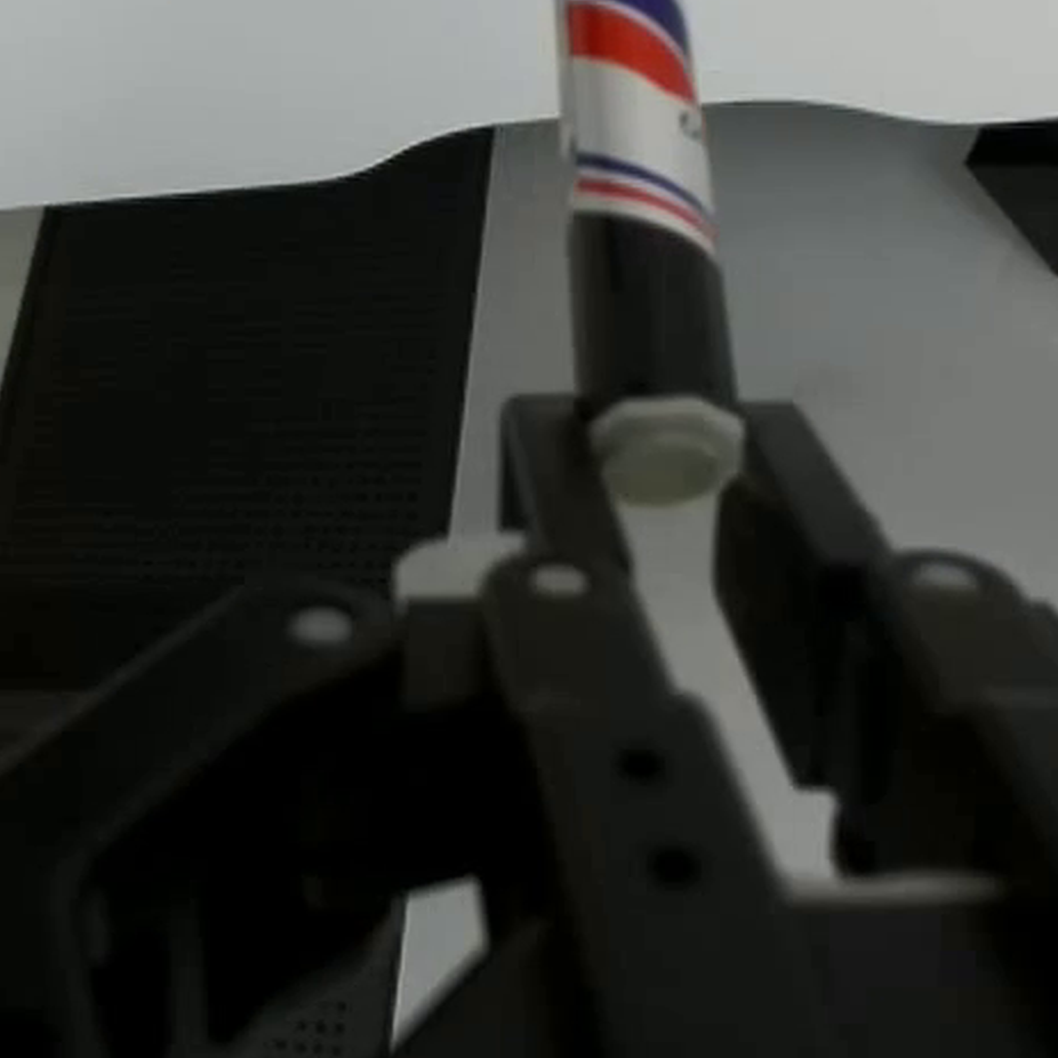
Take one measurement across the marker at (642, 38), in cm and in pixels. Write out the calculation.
Real size ≈ 1.5 cm
Edge pixels: (560, 49), (692, 32)
Size in pixels = √((692 − 560)² + (49 − 32)²) = 133 px
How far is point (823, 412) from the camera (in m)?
0.92
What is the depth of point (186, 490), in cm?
101.6
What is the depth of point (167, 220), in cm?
110.1
